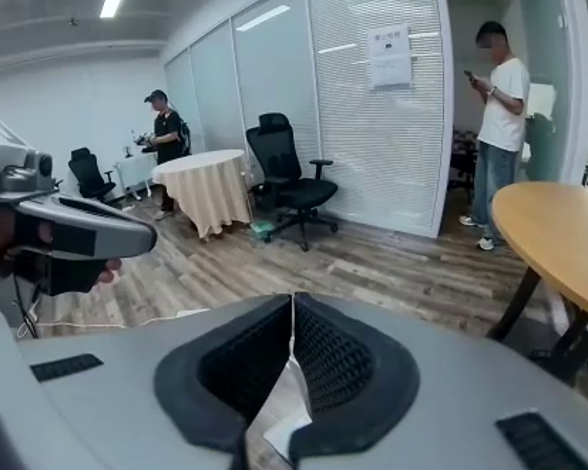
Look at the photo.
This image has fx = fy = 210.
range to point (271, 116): 5 ft
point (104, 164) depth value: 10 ft
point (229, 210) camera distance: 7 ft
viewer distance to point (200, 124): 10 ft
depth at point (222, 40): 6 ft
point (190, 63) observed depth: 8 ft
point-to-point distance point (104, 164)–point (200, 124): 6 ft
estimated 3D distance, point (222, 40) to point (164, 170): 6 ft
